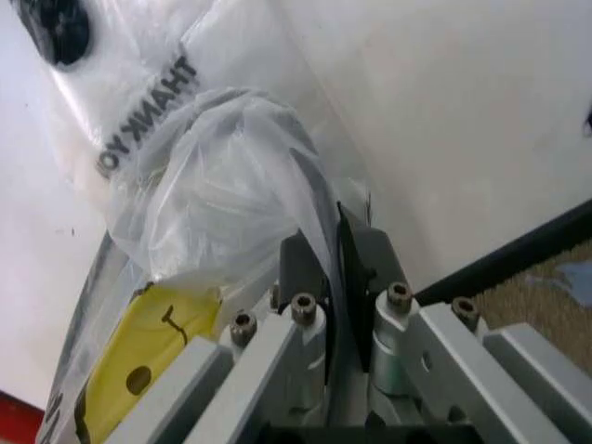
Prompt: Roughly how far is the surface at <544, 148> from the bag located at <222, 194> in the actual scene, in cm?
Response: It comes to 39.2 centimeters.

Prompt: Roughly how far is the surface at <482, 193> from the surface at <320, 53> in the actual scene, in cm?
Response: It comes to 25.0 centimeters.

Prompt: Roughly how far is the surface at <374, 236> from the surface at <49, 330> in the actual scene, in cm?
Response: It comes to 70.3 centimeters.

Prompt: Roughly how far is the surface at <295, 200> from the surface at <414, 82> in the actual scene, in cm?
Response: It comes to 25.9 centimeters.

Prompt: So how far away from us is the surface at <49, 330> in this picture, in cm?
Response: 57.2 centimeters, roughly.

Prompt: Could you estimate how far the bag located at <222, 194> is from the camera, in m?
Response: The bag located at <222, 194> sits about 0.139 meters away.

